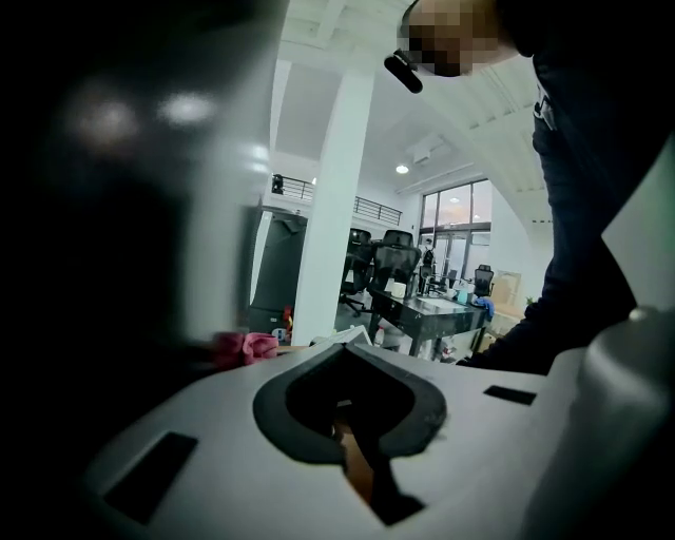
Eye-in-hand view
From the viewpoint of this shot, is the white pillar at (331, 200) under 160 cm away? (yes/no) yes
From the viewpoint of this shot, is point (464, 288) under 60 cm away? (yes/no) no
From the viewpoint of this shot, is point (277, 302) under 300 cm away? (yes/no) yes
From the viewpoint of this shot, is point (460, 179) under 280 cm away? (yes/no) no
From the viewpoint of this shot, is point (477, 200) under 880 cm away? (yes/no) yes
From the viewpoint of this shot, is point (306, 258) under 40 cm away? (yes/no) no
